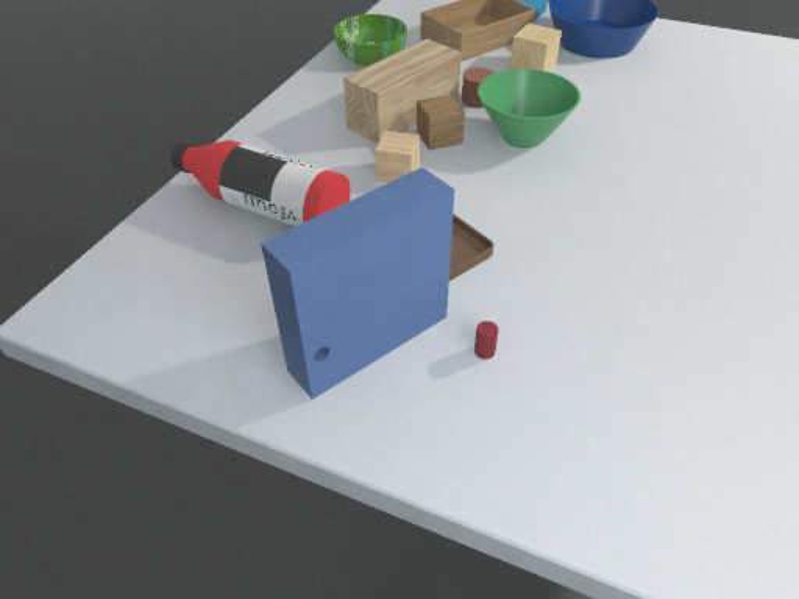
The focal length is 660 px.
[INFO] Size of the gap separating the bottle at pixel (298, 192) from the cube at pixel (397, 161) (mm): 59
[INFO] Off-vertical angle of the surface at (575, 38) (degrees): 22
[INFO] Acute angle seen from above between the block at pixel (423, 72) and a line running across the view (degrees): 46
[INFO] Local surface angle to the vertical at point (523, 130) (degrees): 30
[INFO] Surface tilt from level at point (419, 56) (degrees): 0
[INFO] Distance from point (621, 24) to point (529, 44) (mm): 208
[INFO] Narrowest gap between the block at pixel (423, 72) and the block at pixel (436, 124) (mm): 11
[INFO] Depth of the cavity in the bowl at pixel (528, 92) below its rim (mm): 53
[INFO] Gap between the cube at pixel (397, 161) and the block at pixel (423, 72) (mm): 32
